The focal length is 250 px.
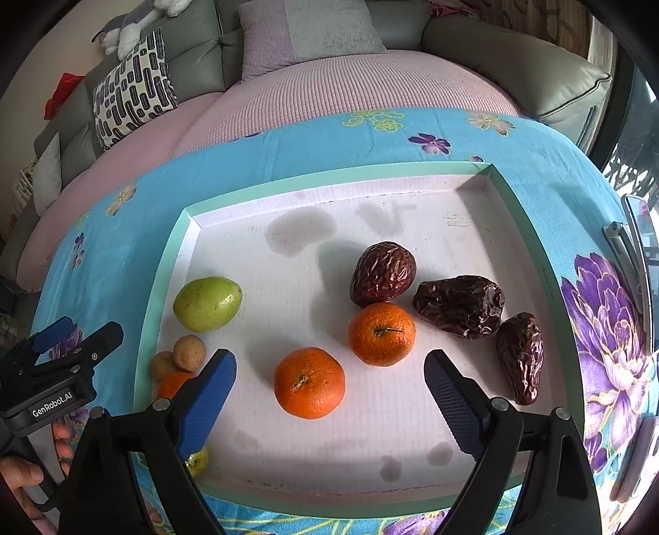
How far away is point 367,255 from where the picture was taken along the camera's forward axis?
15.0 cm

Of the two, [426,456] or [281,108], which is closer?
[426,456]

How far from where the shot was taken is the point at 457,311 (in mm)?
126

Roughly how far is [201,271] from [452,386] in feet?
0.68

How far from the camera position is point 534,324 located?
0.10 meters

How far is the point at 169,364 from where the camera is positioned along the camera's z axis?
5.82 inches

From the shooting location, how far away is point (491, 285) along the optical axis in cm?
12.0

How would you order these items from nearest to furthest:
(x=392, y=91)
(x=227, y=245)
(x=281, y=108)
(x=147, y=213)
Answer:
(x=227, y=245)
(x=147, y=213)
(x=392, y=91)
(x=281, y=108)

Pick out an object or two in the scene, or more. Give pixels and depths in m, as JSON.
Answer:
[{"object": "green fruit", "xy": [207, 303], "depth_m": 0.148}]

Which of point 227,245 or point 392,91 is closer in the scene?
point 227,245

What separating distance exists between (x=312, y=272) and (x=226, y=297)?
0.06 m

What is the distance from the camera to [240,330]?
17.1 centimetres

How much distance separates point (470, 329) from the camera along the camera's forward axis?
0.399 ft

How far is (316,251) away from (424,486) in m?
0.18

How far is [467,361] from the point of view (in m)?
0.13

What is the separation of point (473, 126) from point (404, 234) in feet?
0.74

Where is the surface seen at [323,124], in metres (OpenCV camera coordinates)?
(-0.007, -0.210, 0.286)

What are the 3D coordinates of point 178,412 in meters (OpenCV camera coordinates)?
(-0.049, 0.042, 0.064)
